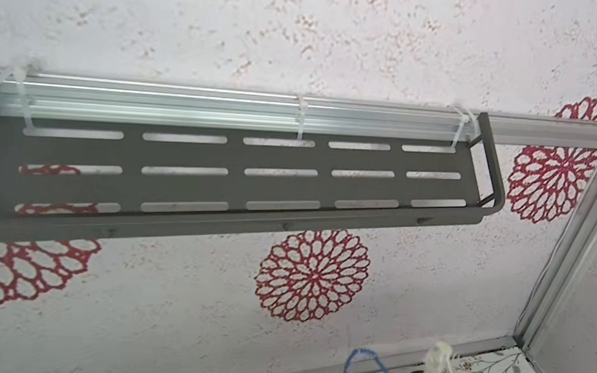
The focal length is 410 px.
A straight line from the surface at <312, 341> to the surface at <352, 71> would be 395 millimetres long.
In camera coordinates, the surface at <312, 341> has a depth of 640 millimetres.
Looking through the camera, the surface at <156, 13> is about 392 millimetres away.
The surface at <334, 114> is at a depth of 424 millimetres.
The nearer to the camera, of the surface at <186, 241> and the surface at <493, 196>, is the surface at <493, 196>.
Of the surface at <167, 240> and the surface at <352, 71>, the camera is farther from the surface at <167, 240>.
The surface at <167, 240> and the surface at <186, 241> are 21 millimetres apart.
